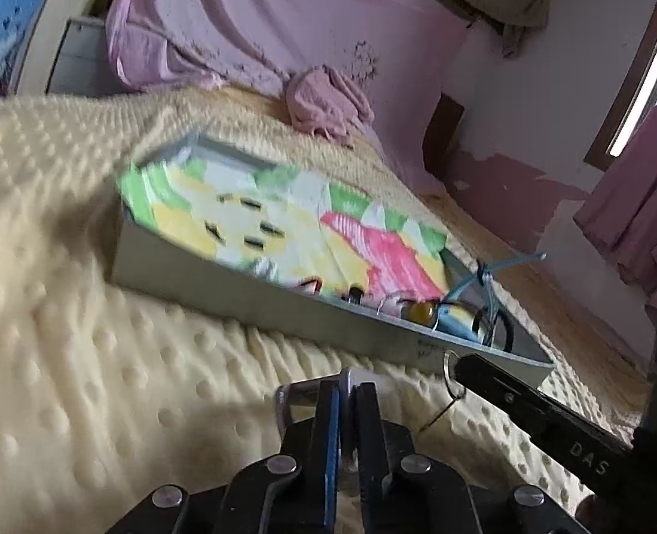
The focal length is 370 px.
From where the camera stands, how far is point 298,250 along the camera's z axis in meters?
0.297

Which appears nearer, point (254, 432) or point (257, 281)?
point (254, 432)

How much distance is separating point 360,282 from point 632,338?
42.66 inches

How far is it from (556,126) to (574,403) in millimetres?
1475

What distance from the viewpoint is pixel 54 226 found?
6.03 inches

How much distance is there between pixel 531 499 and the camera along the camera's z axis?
56 mm

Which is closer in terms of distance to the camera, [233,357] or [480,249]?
[233,357]

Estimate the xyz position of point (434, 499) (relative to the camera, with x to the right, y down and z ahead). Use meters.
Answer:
(0.021, 0.046, 0.060)

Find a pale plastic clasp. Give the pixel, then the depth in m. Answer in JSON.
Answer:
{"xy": [290, 396], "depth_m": 0.133}

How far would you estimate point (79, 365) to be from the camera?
10.9cm

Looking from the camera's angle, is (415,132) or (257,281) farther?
(415,132)

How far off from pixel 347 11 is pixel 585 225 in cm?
141.4

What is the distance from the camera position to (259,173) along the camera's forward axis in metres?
0.385

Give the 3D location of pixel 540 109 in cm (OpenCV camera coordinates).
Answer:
(98.2, -76.9, 141.9)

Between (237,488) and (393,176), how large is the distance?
1182mm

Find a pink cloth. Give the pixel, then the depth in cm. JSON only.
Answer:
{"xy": [326, 103], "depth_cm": 124.4}

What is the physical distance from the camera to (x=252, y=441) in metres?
0.130

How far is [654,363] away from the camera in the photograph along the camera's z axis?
15.5cm

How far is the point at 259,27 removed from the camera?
1310mm
